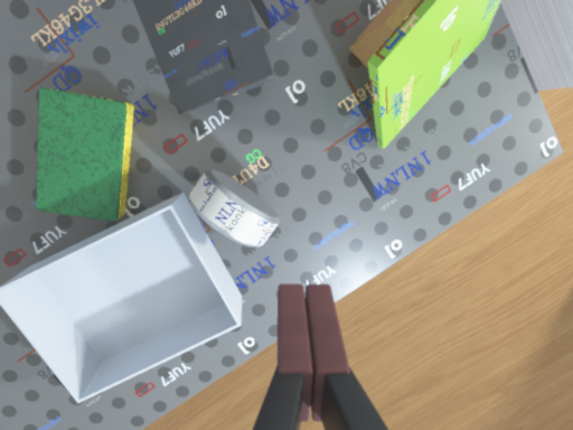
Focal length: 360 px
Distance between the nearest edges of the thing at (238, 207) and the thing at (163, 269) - 1.3 cm
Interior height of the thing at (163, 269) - 6.0 cm
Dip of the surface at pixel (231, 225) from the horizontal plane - 2°
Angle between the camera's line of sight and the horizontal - 74°
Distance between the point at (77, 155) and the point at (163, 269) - 14.4 cm
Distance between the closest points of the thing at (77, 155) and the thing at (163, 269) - 0.6 cm
